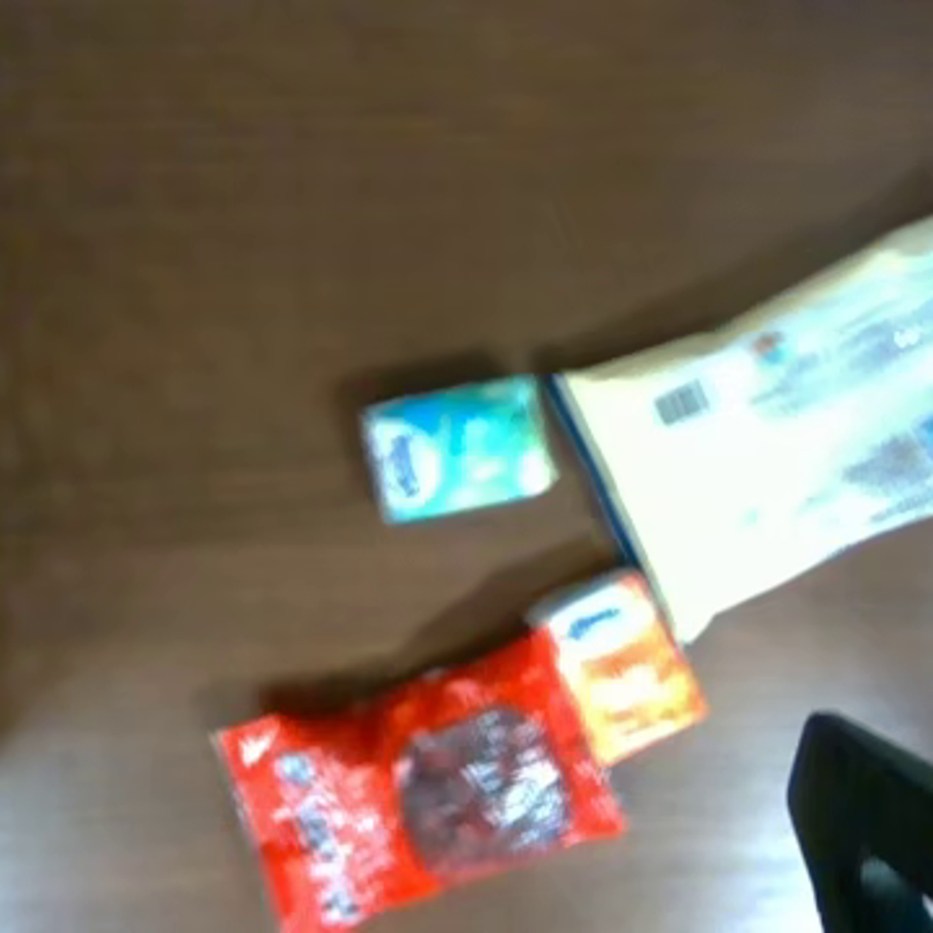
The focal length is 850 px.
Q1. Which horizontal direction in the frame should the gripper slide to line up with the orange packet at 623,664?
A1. right

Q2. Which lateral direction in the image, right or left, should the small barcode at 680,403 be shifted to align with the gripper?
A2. left

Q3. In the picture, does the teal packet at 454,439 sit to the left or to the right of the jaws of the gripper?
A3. right

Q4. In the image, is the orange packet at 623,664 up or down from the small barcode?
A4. down

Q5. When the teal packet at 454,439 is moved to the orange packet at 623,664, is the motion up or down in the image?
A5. down

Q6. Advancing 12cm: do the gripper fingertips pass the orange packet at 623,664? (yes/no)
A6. No

